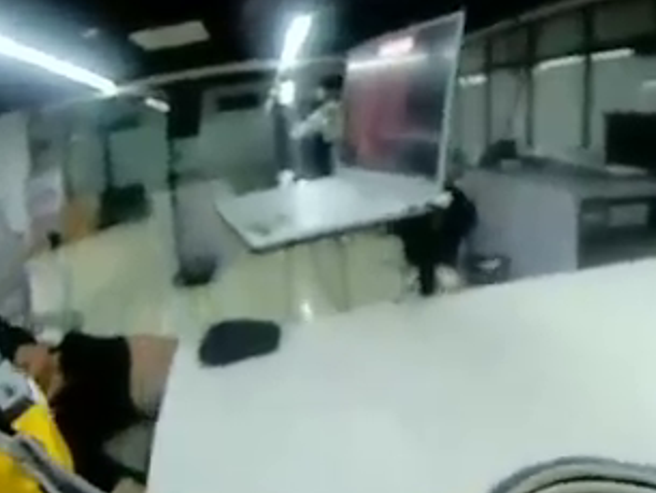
What's the distance from my viewpoint to pixel (233, 123)? No need to be exact.

approximately 441 cm

What's the distance from my viewpoint to pixel (218, 414)? No need to be exact.

approximately 39 cm

What's the distance from my viewpoint to pixel (181, 356)? No need to be exact.

approximately 52 cm

